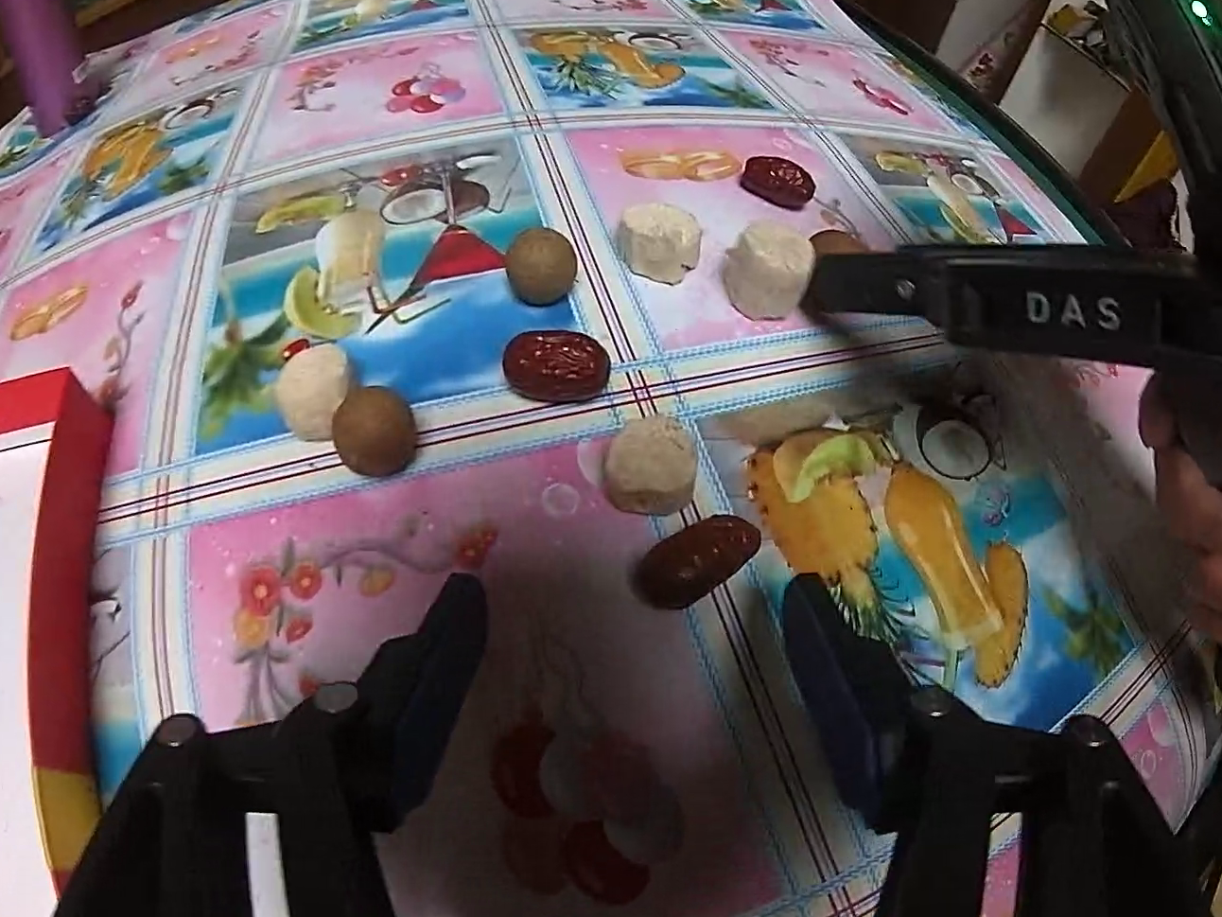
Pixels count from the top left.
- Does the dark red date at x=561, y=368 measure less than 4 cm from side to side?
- yes
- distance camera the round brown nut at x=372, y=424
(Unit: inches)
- approximately 4.9 in
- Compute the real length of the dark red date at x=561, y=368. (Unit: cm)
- approximately 2.7 cm
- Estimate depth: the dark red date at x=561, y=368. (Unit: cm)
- approximately 14.4 cm
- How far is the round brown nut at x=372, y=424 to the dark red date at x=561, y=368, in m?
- approximately 0.048 m
